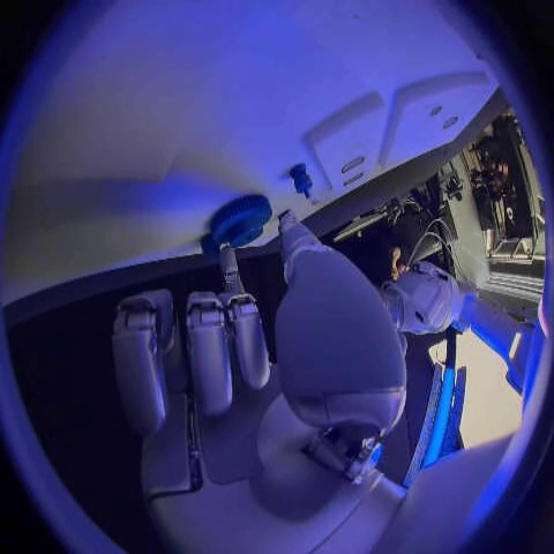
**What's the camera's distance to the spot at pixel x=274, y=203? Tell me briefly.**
I'd estimate 6.2 inches.

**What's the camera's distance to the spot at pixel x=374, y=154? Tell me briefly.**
I'd estimate 4.3 inches.

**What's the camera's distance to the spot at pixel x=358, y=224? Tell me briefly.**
I'd estimate 54.0 inches.

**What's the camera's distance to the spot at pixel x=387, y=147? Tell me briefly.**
I'd estimate 3.9 inches.

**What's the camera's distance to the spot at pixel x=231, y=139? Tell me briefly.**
I'd estimate 2.4 inches.

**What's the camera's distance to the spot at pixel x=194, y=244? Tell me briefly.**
I'd estimate 6.1 inches.

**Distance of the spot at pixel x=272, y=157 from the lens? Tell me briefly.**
Approximately 3.5 inches.

